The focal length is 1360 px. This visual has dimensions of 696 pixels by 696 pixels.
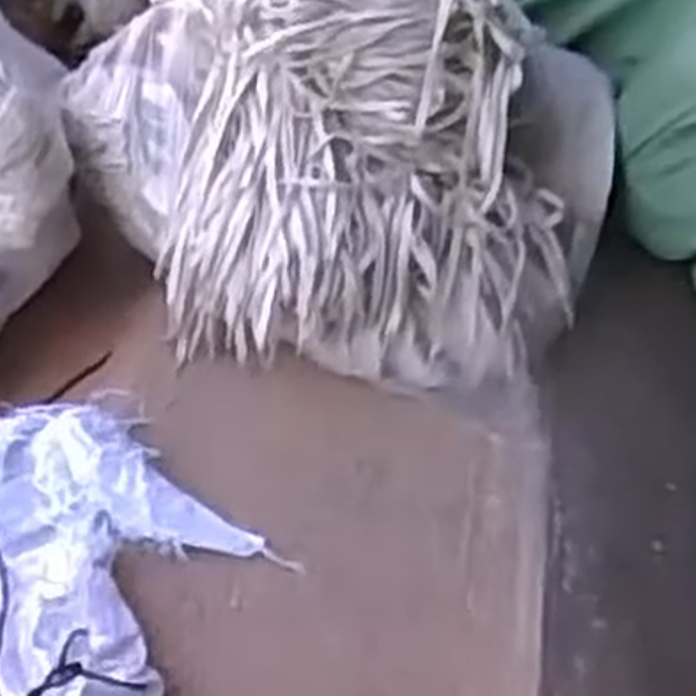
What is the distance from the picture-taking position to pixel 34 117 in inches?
47.63

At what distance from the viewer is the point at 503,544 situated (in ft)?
3.921

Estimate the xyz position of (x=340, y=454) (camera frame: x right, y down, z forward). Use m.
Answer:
(-0.007, 0.096, 1.236)

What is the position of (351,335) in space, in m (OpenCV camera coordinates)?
(0.003, -0.012, 1.275)

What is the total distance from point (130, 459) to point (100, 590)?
0.136m

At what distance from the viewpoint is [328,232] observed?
1.214 meters

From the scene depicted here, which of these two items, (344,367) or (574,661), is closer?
(574,661)

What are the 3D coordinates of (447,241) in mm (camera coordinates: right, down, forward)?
(92, -100, 1287)

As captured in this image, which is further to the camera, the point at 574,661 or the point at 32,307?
the point at 32,307

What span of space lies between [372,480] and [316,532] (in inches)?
3.32

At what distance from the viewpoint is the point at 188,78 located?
132.3cm

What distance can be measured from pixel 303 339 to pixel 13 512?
314 millimetres

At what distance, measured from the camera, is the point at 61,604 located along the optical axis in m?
1.004

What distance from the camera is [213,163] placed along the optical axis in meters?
1.246

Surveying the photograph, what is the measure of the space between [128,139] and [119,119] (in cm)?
2.3

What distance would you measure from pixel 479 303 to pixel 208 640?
0.424 m

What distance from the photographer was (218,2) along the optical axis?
52.30 inches

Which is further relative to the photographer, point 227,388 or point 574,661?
point 227,388

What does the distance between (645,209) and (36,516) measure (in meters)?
0.730

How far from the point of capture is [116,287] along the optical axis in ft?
4.556

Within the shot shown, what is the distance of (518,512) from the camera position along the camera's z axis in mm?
1226
